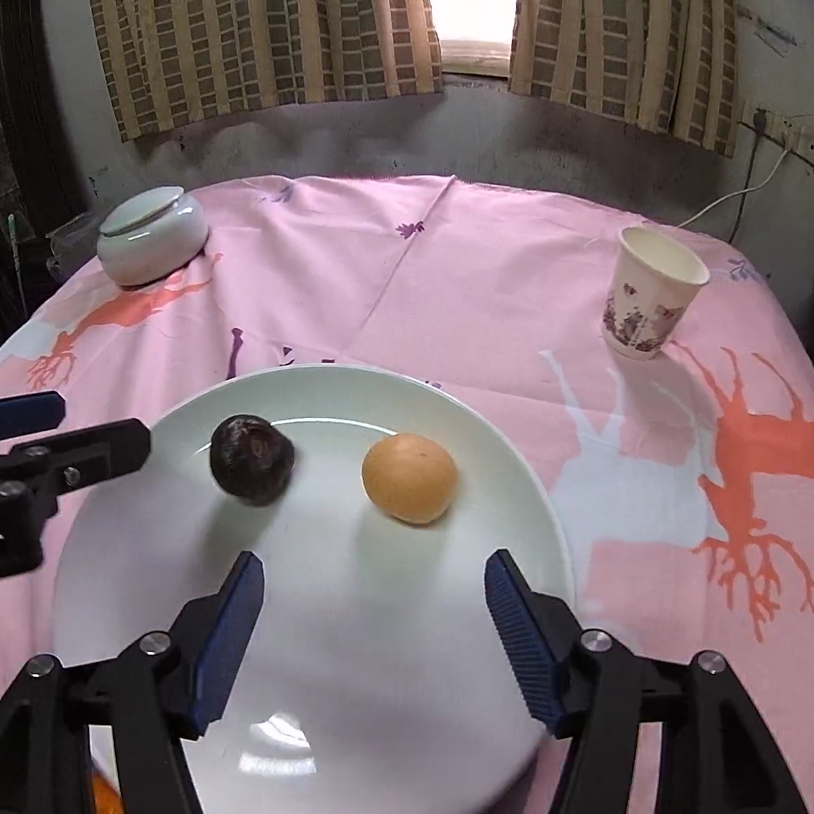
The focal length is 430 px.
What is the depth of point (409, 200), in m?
0.43
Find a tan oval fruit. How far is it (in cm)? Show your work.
Location: (410, 474)
Edge pixels: (366, 455), (452, 498)
Size in pixels = sqrt((452 - 366)**2 + (498 - 455)**2) = 96 px
True size ~ 4.7 cm
Depth = focal length * true size / size in pixels = 430 * 4.7 / 96 = 21.1 cm
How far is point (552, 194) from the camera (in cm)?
42.7
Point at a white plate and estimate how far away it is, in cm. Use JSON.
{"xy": [376, 720], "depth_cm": 15.9}
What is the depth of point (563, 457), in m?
0.23
